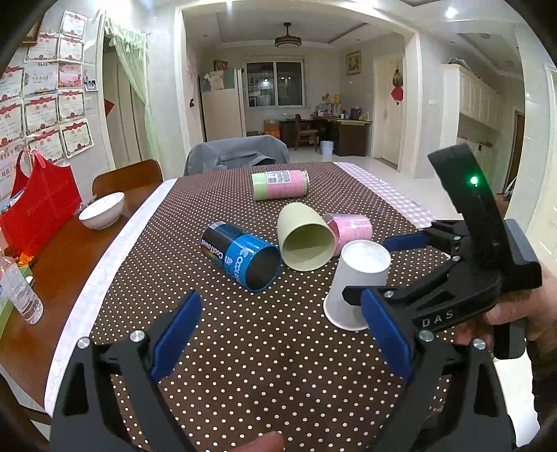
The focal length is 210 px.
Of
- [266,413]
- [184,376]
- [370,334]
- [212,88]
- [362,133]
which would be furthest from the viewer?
[362,133]

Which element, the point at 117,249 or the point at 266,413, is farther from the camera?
the point at 117,249

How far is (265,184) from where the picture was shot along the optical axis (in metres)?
0.48

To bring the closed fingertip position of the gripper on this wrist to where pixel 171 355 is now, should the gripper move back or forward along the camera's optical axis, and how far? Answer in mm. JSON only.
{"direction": "back", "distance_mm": 60}

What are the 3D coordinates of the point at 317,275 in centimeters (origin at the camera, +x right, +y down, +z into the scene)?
(5.4, 6.1, 30.1)

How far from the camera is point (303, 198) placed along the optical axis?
0.52 m

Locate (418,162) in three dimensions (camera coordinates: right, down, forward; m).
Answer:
(2.164, -1.100, 2.689)

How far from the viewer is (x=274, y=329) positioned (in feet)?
0.74

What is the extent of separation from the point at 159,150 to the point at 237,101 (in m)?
1.98

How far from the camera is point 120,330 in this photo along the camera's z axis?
8.24 inches

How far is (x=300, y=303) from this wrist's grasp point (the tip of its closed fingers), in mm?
142

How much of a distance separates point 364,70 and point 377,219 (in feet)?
14.79

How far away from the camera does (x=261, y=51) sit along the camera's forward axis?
3555 millimetres

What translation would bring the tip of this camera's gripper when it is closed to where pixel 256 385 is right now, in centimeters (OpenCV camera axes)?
(-2.2, 11.4, 3.8)

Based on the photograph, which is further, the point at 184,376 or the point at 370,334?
the point at 370,334

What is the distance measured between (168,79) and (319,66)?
3910 mm

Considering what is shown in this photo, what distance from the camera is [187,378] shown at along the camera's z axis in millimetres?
170

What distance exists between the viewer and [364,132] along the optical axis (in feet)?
12.09

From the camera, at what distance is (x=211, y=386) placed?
16.6cm

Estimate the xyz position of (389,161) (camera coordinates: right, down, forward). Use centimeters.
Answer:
(214.0, -140.4, 361.2)

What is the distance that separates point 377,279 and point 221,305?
0.19 meters

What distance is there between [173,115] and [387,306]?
2.52 m

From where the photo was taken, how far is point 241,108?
10.961 feet

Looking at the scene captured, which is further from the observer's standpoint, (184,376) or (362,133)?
(362,133)

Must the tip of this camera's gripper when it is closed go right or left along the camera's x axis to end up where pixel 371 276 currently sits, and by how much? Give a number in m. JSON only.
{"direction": "right", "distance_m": 0.085}

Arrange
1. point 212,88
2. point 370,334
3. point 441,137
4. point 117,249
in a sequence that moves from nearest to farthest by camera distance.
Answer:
1. point 370,334
2. point 117,249
3. point 441,137
4. point 212,88

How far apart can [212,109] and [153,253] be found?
3794 millimetres
